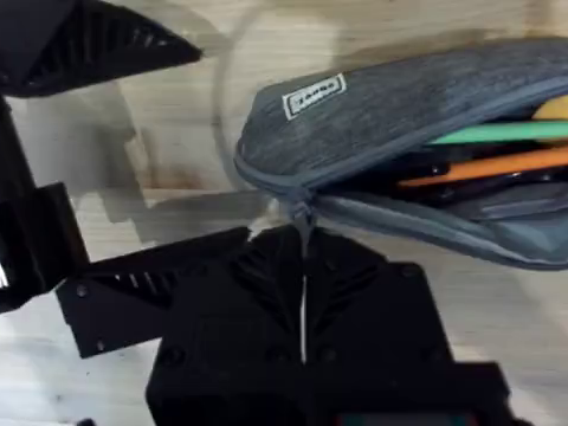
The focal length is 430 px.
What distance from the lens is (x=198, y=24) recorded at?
280mm

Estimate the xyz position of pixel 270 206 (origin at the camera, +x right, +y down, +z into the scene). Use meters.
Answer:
(-0.010, -0.005, 0.314)

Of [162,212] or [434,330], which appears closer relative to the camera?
[434,330]

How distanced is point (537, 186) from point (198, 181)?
8.73 inches

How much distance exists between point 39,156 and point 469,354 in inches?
14.08

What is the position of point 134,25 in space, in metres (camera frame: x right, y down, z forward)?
(-0.072, -0.091, 0.210)

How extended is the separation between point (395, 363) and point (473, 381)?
0.017 metres

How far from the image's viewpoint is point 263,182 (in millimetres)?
224

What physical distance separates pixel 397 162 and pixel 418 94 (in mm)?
53

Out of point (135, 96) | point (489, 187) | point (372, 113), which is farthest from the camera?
point (135, 96)

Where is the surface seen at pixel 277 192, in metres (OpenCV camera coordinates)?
(-0.003, -0.011, 0.224)

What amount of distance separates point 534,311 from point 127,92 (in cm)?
33.3

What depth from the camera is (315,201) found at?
22.2cm

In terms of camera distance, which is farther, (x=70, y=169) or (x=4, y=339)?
(x=4, y=339)

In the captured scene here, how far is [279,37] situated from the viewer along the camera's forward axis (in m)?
0.276

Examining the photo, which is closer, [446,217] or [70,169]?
[446,217]

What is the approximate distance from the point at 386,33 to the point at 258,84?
8.8cm

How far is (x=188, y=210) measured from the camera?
0.323 meters

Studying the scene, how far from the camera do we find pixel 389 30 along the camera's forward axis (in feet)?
0.873

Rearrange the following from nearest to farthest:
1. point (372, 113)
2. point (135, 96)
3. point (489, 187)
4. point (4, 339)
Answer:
point (372, 113) < point (489, 187) < point (135, 96) < point (4, 339)

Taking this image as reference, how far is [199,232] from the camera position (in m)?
0.328

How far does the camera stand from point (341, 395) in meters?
0.094

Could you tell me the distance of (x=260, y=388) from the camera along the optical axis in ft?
0.316
